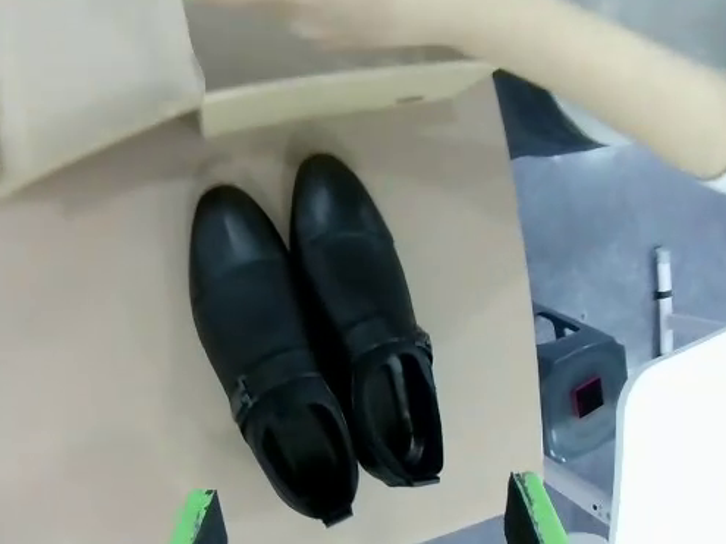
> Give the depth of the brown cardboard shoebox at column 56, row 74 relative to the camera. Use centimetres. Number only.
37.7
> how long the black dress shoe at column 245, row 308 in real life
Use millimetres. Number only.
259
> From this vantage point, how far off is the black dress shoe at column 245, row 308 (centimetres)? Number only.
38.1
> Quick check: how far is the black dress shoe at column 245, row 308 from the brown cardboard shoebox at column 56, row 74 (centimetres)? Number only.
26.4
